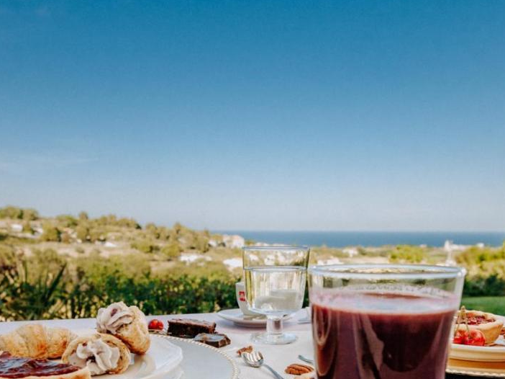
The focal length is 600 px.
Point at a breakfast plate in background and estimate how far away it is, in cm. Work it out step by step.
Location: (244, 319)
Edges: (217, 315), (291, 318)
Span in the image = √((291 − 217)² + (318 − 315)²) = 74 px
Actual span ≈ 10.0 cm
Depth = focal length × actual span / span in the image = 600 × 10.0 / 74 = 81.1 cm
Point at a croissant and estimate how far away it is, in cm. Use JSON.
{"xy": [32, 341], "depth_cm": 49.9}
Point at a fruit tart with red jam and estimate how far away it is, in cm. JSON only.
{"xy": [23, 375], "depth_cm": 40.1}
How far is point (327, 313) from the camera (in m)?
0.370
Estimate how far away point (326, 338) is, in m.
0.371
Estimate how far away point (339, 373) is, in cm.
36.4
